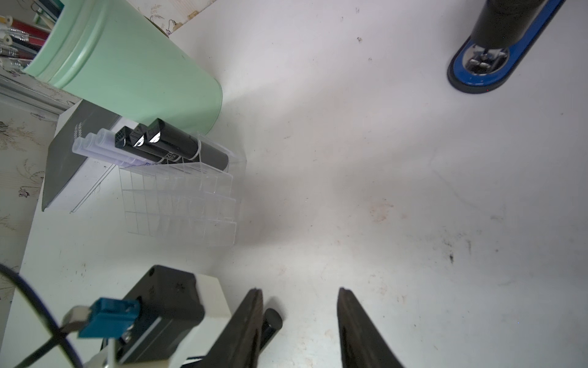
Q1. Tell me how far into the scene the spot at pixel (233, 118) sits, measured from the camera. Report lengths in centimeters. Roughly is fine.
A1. 28 centimeters

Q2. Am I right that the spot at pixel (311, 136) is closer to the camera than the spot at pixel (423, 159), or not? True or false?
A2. False

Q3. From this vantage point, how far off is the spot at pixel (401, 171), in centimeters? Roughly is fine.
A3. 18 centimeters

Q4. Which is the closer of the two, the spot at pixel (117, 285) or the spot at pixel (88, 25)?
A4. The spot at pixel (88, 25)

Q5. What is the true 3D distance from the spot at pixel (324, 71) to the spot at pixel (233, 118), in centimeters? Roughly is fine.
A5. 13 centimeters

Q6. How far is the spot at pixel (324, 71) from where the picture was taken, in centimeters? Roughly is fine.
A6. 23 centimeters

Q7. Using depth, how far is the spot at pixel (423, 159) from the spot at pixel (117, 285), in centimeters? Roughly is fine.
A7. 43 centimeters

